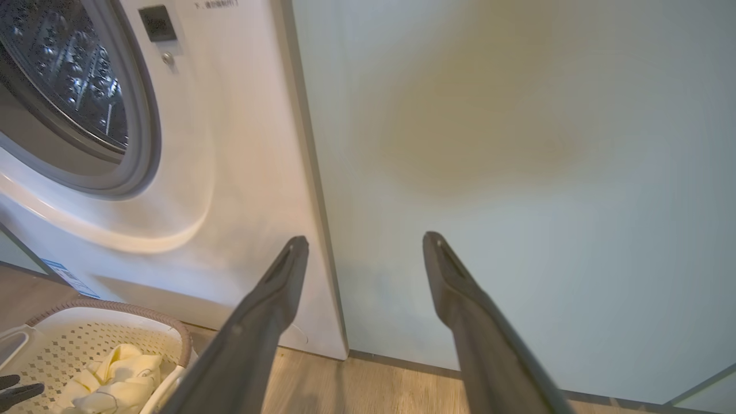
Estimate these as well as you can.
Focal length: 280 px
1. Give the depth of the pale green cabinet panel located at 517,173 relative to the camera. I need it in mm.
182 millimeters
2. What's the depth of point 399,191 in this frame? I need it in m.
0.210 meters
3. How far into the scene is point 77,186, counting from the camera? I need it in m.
0.333 meters
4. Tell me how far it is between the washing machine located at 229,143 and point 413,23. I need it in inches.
6.1 inches
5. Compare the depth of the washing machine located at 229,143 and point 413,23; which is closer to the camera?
Point 413,23
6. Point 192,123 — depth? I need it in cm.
23.0 centimeters
